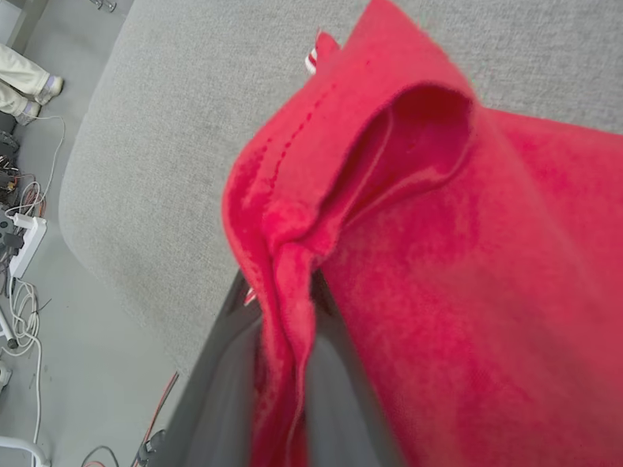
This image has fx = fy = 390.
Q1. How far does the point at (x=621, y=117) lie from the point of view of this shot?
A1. Roughly 13.8 centimetres.

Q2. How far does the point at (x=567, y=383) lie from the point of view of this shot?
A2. Roughly 12.1 centimetres.

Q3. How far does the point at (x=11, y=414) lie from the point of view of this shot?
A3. Roughly 155.4 centimetres.

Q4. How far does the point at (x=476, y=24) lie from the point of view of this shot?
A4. Roughly 17.3 centimetres.

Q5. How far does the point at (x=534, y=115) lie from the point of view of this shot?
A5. Roughly 15.3 centimetres.

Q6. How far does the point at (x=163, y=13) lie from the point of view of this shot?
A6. Roughly 36.5 centimetres.

